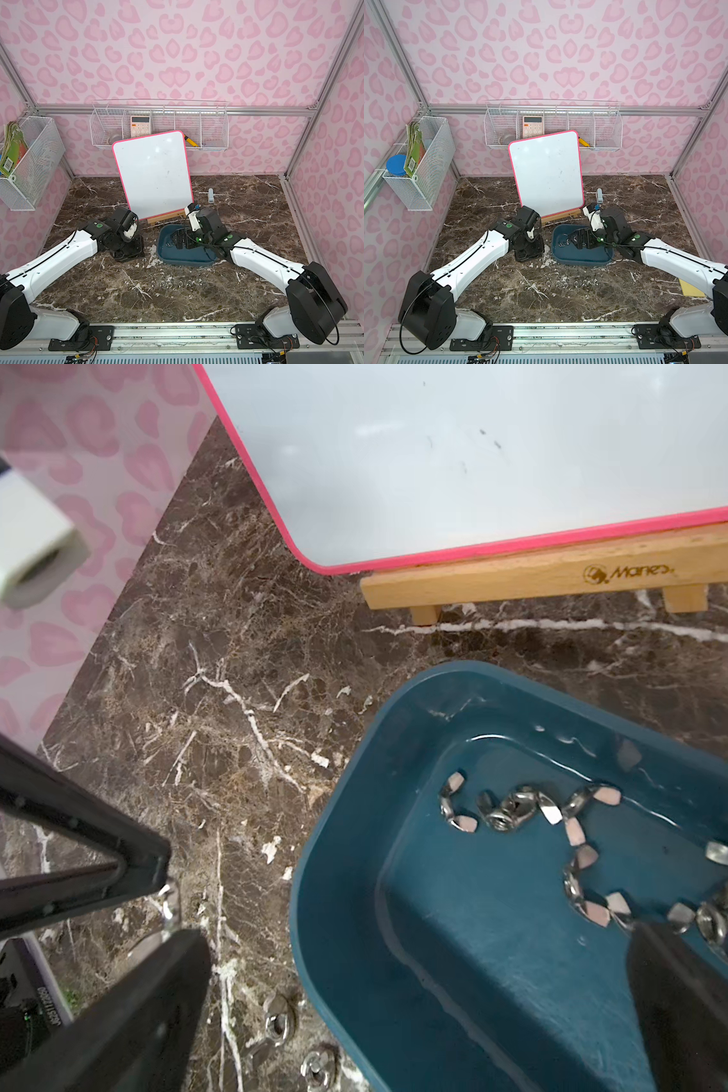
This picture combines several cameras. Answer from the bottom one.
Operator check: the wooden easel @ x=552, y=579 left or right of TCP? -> Right.
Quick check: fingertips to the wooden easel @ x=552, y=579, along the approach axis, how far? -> Approximately 15.6 centimetres.
